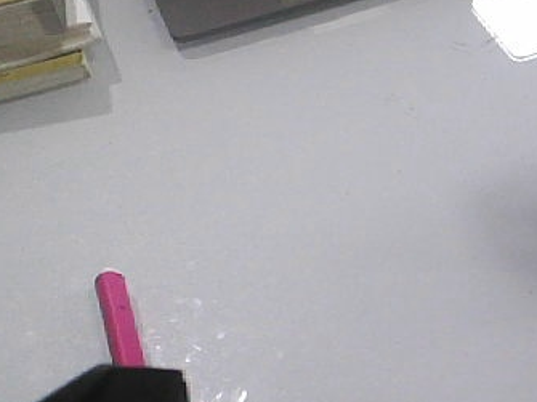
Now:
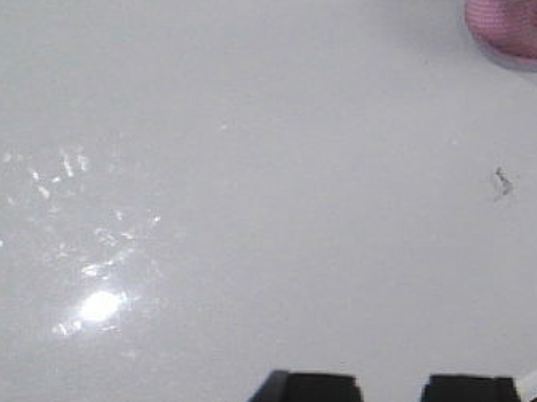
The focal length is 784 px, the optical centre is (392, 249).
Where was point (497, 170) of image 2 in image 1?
out of view
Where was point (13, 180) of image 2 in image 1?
hidden
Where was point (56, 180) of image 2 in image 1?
hidden
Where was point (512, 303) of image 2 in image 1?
out of view
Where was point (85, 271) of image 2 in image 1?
out of view
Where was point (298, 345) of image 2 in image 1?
out of view
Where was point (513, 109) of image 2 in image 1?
out of view
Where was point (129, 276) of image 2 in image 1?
out of view
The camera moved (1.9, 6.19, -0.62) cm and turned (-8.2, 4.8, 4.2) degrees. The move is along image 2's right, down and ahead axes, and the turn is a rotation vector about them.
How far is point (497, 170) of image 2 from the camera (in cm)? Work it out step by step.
In image 1: out of view, so can't triangulate
Estimated depth ≈ 40.7 cm
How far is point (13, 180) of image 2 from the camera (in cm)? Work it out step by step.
In image 1: hidden, so can't triangulate
Estimated depth ≈ 40.3 cm
